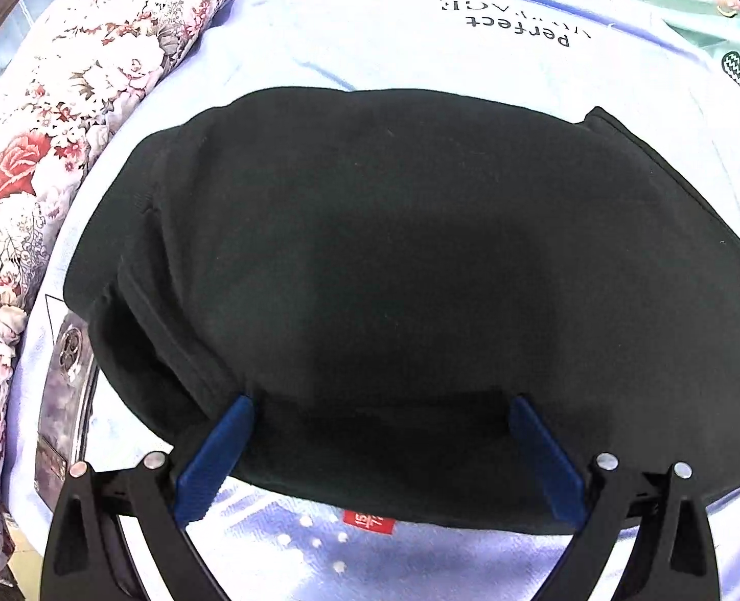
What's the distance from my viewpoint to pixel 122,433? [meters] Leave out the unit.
0.120
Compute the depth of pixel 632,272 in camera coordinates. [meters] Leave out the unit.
0.108
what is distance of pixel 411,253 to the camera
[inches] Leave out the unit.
4.5
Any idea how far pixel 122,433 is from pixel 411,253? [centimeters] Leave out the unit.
17.5
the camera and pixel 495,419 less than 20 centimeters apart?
Yes
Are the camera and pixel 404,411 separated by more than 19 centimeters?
No
